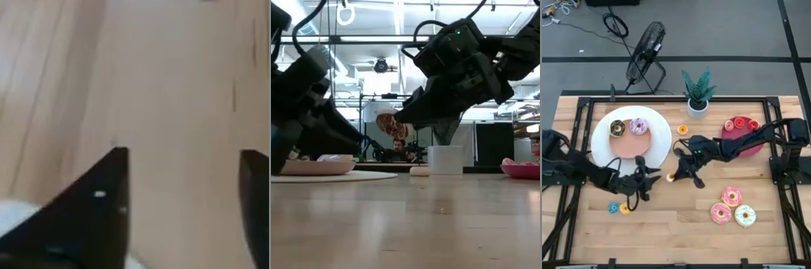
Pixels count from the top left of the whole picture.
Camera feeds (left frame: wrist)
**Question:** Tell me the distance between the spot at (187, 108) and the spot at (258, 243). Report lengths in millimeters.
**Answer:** 112 mm.

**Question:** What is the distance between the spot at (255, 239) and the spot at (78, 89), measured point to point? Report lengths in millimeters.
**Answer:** 185 mm.

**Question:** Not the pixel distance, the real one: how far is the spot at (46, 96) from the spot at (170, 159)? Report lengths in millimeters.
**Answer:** 122 mm.

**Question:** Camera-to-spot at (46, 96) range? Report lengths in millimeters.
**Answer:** 286 mm.

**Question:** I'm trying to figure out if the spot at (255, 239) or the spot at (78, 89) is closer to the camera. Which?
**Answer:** The spot at (255, 239).

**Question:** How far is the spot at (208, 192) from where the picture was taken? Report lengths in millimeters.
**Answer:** 172 mm.

